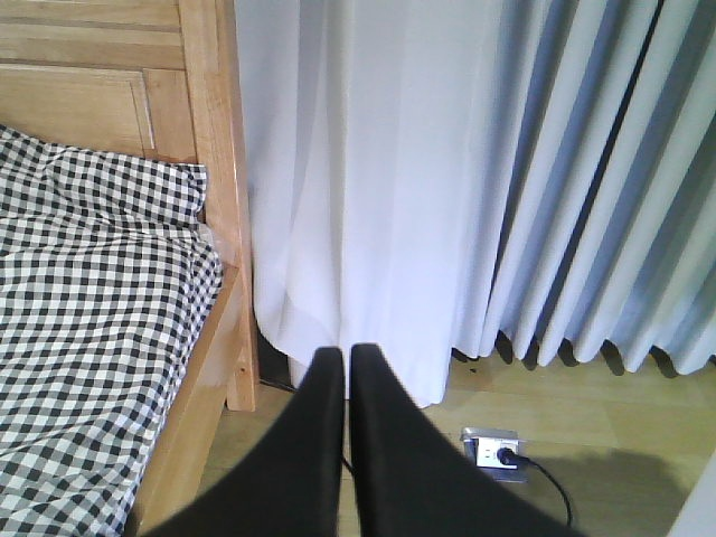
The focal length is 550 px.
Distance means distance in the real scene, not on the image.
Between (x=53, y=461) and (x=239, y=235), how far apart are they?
497 mm

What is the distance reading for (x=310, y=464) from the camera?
0.243ft

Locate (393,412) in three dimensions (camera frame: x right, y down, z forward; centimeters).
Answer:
(0.8, 2.7, 8.9)

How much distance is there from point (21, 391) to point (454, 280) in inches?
28.74

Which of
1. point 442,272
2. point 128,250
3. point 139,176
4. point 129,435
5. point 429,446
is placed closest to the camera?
point 429,446

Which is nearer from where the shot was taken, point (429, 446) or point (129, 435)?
point (429, 446)

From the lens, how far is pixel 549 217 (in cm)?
117.1

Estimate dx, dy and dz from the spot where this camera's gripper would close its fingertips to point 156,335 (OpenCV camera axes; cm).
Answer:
(-23.5, 8.2, 56.8)

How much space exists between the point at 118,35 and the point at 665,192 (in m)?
1.02

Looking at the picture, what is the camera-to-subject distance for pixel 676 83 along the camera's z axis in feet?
3.33

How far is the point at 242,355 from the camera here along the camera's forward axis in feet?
3.67

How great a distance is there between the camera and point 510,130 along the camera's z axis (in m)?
1.02

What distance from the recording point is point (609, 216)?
1.11 m

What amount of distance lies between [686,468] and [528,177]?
27.84 inches

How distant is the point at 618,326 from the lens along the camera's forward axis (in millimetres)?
1355

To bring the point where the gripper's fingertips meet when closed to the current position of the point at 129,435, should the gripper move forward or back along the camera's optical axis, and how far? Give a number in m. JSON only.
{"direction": "forward", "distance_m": 0.466}

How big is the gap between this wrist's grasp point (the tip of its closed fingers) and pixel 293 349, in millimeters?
983

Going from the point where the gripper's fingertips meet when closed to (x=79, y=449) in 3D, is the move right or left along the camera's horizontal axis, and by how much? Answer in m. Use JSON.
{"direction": "left", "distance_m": 0.263}

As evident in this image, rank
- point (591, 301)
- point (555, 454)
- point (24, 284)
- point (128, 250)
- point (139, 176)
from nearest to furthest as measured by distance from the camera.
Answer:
point (24, 284)
point (128, 250)
point (139, 176)
point (555, 454)
point (591, 301)

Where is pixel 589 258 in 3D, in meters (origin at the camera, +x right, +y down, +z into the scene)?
(0.508, 0.030, 1.169)

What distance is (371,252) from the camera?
1024mm

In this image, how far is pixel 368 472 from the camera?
0.08m

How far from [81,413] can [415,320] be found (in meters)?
0.67

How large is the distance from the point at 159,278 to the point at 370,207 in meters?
0.39

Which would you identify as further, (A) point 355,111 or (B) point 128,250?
(A) point 355,111

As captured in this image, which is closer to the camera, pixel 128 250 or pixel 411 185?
pixel 128 250

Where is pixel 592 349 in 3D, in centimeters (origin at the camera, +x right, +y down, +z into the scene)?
(58.9, 25.2, 133.9)
